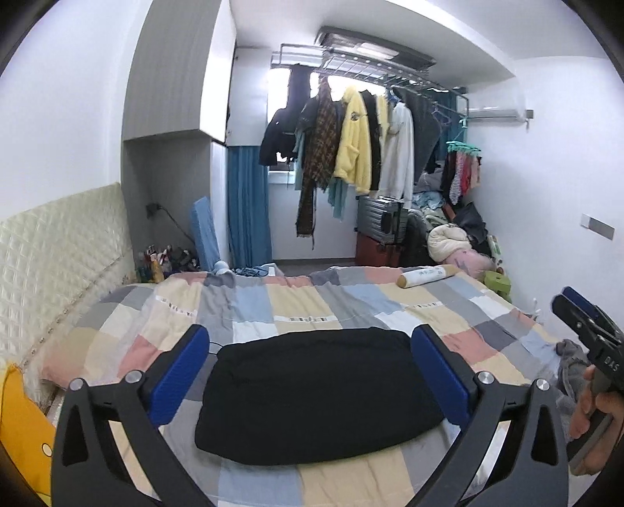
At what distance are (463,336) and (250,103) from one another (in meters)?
2.244

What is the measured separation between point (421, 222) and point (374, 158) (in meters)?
1.016

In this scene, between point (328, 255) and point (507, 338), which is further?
point (328, 255)

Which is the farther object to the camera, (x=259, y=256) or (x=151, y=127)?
(x=259, y=256)

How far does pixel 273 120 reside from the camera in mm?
1601

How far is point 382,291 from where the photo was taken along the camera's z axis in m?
1.031

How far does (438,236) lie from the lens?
6.373ft

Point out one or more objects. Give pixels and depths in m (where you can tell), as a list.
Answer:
- rolled bolster (427,275): 1.091 m
- yellow cushion (23,425)
- patchwork bedspread (296,307): 0.900 m
- quilted headboard (58,249)
- rack (364,64): 1.342 m
- black garment (316,394): 0.388 m

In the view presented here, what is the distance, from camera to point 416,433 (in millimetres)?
352

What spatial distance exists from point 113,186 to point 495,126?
286.4 cm

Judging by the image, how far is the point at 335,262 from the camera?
8.852 ft

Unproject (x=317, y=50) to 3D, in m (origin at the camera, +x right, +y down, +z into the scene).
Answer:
(0.065, -1.790, 1.503)

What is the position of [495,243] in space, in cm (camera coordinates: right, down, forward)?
(168.7, -12.2, 168.6)

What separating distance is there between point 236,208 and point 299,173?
755 millimetres

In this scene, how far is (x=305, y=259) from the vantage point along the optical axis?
2.621 meters

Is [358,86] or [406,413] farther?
[358,86]

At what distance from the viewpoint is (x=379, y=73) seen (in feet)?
5.578

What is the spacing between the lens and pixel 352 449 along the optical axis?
325 mm
